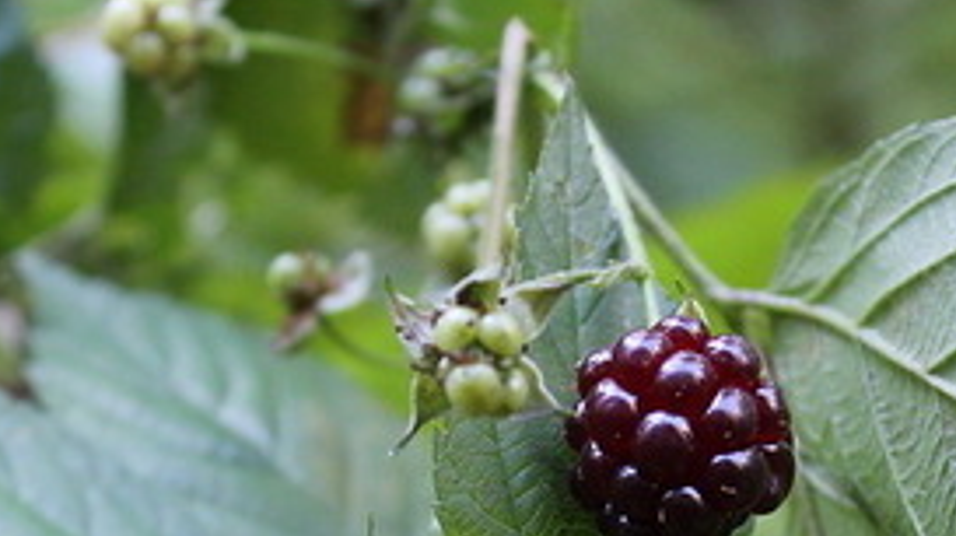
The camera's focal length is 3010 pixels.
Query: What distance separates the dark red blackberry seen at (677,439) from the camera?
Result: Seen from the camera, the dark red blackberry seen at (677,439) lies at a depth of 168 millimeters.
Query: From the dark red blackberry seen at (677,439), how far is the thorny stem seen at (506,141)?
Result: The dark red blackberry seen at (677,439) and the thorny stem seen at (506,141) are 37 millimeters apart.
Query: Guess how far pixel (148,324) is from the lens.
Result: From the lens, pixel (148,324) is about 244 millimeters away.
